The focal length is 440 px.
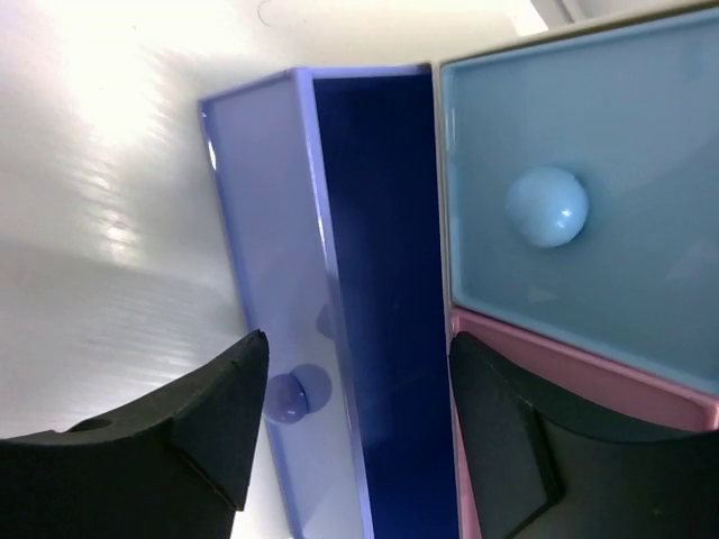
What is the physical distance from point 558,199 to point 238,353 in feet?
0.294

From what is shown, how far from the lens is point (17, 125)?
0.133m

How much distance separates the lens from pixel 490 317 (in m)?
0.138

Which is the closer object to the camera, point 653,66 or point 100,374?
point 653,66

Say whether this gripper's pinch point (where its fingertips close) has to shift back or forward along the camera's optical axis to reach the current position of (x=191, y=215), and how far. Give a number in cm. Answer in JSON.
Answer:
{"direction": "forward", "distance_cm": 2.1}

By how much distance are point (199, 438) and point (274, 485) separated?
15.7cm

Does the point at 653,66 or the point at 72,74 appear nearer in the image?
the point at 653,66

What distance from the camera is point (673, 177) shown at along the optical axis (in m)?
0.086

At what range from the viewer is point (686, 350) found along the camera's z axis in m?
0.094

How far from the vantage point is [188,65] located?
15.8 cm

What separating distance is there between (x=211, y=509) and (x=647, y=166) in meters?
0.115

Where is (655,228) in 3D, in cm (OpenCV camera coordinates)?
(6.0, -1.0, 9.2)

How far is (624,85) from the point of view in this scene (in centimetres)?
8.8

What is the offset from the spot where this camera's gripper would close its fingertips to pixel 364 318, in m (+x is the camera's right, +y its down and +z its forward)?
(0.001, 0.001, 0.079)

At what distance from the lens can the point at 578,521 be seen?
65mm

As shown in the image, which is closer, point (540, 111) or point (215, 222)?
point (540, 111)

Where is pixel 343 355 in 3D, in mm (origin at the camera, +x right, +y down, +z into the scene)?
(-7, 24, 130)

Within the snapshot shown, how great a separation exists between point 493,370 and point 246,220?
10.1cm

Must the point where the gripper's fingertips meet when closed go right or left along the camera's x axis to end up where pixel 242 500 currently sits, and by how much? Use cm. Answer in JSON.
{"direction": "left", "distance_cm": 3.0}

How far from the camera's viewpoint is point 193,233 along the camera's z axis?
0.172m

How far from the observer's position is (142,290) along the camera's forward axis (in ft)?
0.539

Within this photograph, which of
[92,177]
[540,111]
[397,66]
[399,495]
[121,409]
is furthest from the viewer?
[399,495]

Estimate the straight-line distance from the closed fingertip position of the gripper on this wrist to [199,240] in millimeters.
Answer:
77

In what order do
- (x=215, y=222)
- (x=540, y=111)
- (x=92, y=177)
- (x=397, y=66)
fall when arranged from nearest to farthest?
(x=540, y=111) < (x=397, y=66) < (x=92, y=177) < (x=215, y=222)

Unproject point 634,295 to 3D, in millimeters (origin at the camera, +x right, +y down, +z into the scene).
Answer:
(61, 5, 99)

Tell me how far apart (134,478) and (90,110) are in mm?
130

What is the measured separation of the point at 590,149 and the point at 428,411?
8.21 inches
